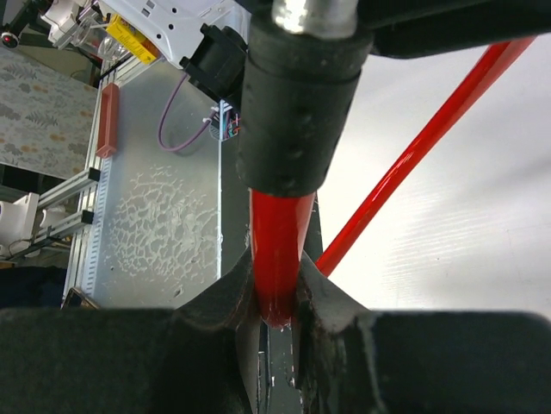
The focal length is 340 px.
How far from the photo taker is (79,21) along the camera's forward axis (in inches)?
44.50

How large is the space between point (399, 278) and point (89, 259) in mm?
642

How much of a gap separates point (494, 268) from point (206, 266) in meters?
0.374

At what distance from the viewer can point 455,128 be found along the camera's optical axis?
36.8 cm

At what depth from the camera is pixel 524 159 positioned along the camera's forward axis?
12.73 inches

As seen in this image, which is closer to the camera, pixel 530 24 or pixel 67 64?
pixel 530 24

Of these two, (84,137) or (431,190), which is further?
(84,137)

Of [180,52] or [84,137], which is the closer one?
[180,52]

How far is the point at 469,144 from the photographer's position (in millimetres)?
355

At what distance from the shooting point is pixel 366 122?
0.433 meters

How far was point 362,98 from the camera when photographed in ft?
1.463

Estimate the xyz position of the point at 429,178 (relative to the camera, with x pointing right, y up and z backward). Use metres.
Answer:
(0.165, 0.035, -0.369)

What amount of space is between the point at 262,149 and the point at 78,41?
1.390m

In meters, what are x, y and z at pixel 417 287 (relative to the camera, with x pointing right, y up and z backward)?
(0.143, -0.079, -0.346)

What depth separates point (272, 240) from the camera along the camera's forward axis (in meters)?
0.079

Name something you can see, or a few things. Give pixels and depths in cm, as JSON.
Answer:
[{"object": "black collar", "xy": [297, 113], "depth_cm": 5.6}]

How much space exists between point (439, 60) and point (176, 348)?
45.9 cm

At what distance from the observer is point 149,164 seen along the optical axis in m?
0.683
